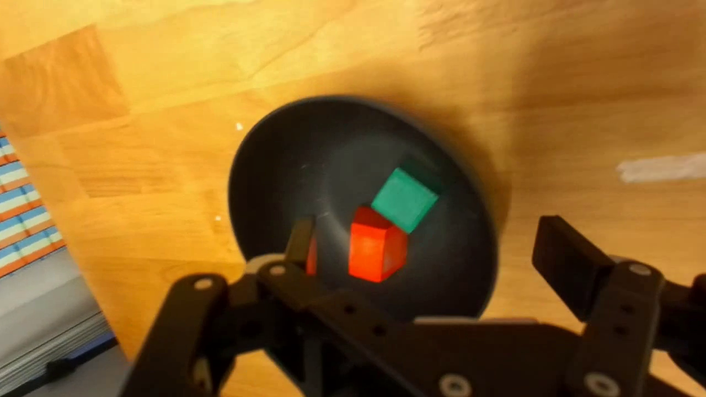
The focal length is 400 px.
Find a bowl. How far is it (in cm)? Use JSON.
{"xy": [342, 138], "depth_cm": 27.4}
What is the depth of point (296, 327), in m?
0.100
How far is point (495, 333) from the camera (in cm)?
9.3
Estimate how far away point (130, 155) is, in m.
0.386
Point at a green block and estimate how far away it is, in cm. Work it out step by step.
Position in the image: (405, 199)
Endpoints: (382, 185), (424, 215)
Span in the image = √((424 − 382)² + (215 − 185)²) = 52 px
True span ≈ 3.3 cm
Distance from the camera = focal length × true span / span in the image = 400 × 3.3 / 52 = 25.4 cm
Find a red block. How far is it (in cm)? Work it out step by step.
Position in the image: (377, 248)
Endpoints: (375, 282), (380, 216)
Span in the image = √((380 − 375)² + (282 − 216)²) = 66 px
True span ≈ 4.5 cm
Distance from the camera = focal length × true span / span in the image = 400 × 4.5 / 66 = 27.3 cm
